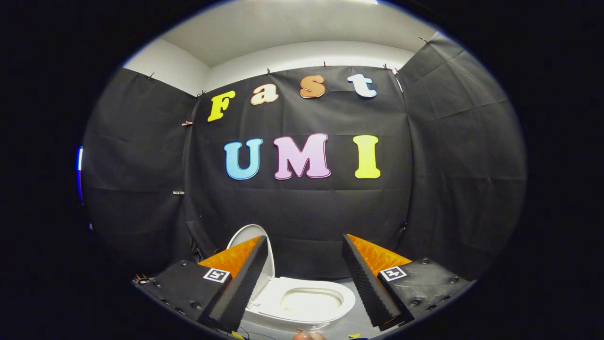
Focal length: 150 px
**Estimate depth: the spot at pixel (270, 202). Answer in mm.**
960 mm

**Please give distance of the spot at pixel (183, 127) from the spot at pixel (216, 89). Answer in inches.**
21.3 in

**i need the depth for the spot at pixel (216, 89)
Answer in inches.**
44.6 in

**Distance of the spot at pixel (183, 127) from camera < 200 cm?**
Yep

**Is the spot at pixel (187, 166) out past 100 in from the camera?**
Nope

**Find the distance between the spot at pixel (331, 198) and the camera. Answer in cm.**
89.5 cm

